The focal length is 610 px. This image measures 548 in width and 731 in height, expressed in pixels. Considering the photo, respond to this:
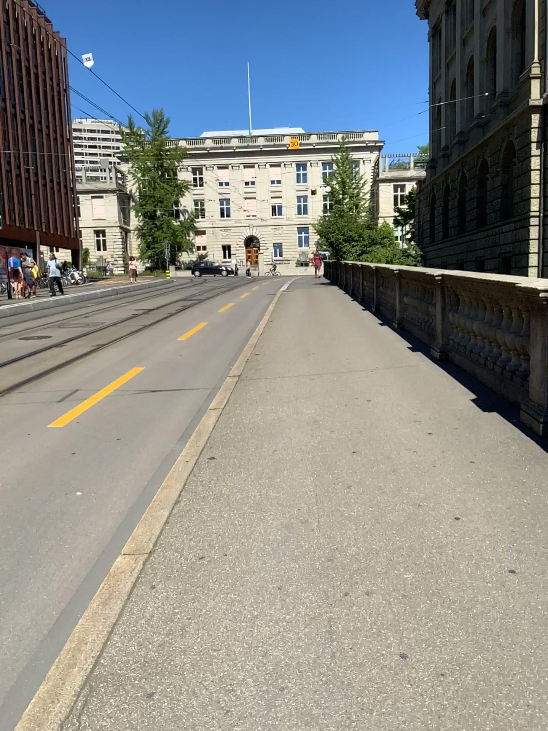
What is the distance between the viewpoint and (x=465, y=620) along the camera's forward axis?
2271 millimetres

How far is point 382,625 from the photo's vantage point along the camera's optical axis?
2.27 metres

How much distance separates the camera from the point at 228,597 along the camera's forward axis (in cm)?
253

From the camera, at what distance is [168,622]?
7.79 ft

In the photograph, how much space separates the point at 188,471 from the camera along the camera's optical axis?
4.07 m

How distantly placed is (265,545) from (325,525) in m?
0.36

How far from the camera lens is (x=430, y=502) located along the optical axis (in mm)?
3301

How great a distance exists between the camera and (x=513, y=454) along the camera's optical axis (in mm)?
3951

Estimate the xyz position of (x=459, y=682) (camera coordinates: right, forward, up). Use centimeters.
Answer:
(59, 196, -102)

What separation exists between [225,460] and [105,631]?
1898 mm

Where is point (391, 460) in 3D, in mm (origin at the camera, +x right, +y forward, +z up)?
(750, 3939, -623)

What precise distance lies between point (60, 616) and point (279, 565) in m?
0.96

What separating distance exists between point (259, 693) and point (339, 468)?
2.00 metres

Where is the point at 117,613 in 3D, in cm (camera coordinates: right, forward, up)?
(-64, 247, -102)

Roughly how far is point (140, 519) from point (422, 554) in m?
1.53

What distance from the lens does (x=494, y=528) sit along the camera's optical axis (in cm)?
297

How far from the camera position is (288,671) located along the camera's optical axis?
206 centimetres
